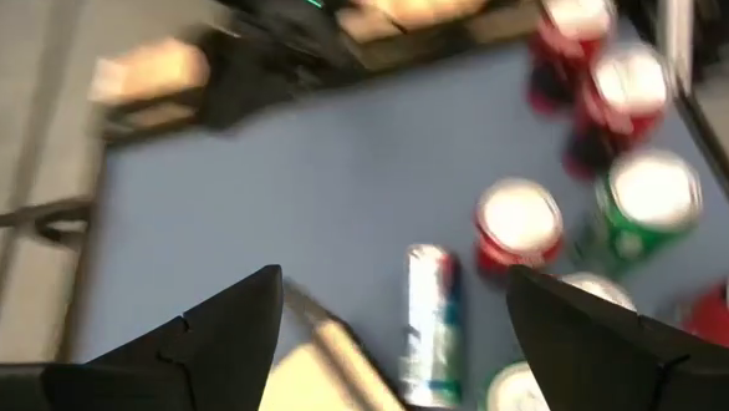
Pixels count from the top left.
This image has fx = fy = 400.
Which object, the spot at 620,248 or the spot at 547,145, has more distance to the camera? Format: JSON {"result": "spot at 547,145"}
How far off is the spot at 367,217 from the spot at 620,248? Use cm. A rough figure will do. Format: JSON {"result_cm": 25}
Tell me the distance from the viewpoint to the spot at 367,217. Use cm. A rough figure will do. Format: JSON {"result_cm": 47}
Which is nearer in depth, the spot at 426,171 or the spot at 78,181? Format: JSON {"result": "spot at 426,171"}
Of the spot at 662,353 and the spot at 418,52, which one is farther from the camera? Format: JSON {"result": "spot at 418,52"}
